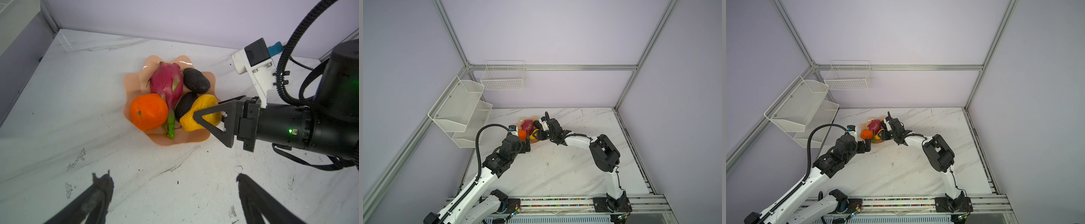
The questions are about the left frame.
**Question:** The peach fruit bowl at (x=164, y=142) left of the gripper? Reply YES or NO.
**Answer:** YES

**Question:** Tell me whether the jaws would still fall short of the yellow pear at (x=189, y=121) once pushed 0.3 metres along their axis. Reply YES or NO.
**Answer:** NO

**Question:** sideways offset the yellow pear at (x=189, y=121) vs gripper
**Answer:** Right 0.02 metres

